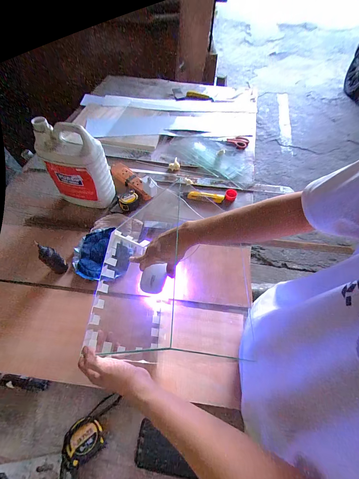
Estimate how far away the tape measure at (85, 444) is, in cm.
41.3
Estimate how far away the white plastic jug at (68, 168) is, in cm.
65.8
